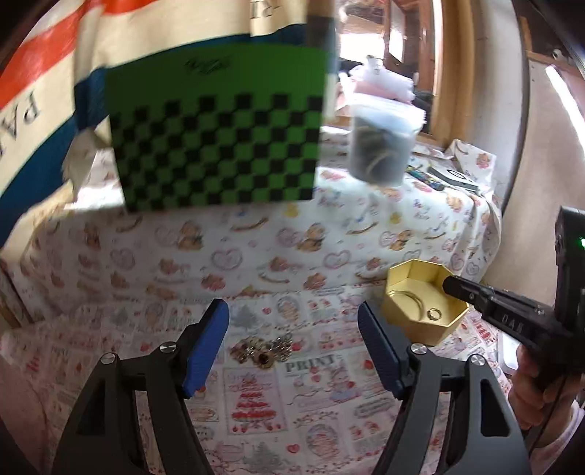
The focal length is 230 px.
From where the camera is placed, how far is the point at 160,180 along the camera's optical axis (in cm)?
15.5

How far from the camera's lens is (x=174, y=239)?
0.21 meters

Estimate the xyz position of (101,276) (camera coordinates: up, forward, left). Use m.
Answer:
(-0.043, 0.216, 0.251)

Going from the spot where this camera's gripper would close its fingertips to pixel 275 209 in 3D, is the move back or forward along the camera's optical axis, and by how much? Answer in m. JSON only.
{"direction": "forward", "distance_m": 0.087}

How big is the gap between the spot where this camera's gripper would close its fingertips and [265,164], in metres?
0.11

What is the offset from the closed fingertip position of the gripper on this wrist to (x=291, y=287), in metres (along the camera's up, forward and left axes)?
(-0.022, 0.162, -0.002)

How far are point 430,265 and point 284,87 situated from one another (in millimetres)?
303

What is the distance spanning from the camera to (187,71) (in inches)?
4.24

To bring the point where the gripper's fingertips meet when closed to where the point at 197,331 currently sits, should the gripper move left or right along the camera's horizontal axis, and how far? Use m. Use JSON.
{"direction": "left", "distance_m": 0.038}

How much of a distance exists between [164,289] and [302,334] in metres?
0.18

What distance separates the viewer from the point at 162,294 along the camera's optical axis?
0.26 m

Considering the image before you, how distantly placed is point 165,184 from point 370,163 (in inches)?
8.37

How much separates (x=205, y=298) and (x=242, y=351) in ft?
0.29

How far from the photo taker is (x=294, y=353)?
220 mm

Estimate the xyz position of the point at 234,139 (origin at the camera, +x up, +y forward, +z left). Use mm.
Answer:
(78, 149, 41)

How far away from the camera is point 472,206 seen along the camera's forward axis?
0.889 ft

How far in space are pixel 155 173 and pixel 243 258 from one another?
13.5 centimetres

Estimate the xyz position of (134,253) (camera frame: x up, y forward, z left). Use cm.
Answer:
(-1.0, 21.0, 17.7)

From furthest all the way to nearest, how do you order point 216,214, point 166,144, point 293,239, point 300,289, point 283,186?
point 300,289, point 293,239, point 216,214, point 283,186, point 166,144

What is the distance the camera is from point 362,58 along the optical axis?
0.32 m

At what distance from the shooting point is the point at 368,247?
0.908 ft

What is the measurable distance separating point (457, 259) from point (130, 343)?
51.2cm

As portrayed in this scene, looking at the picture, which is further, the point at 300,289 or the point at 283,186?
the point at 300,289

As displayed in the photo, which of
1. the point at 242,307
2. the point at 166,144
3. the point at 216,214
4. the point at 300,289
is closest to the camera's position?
the point at 166,144

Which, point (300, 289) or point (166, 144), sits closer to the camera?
point (166, 144)

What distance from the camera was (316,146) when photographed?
166 mm

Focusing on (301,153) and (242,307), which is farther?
(242,307)
